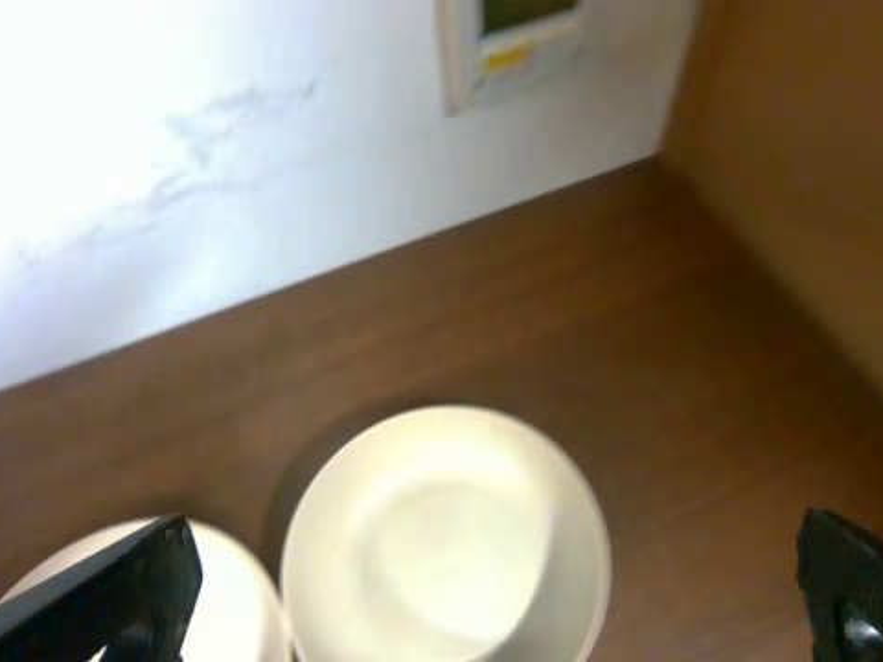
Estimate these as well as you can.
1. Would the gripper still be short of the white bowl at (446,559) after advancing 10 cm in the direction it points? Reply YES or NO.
YES.
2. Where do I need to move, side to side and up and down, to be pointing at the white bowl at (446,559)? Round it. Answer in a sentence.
3 cm left and 25 cm down should do it.
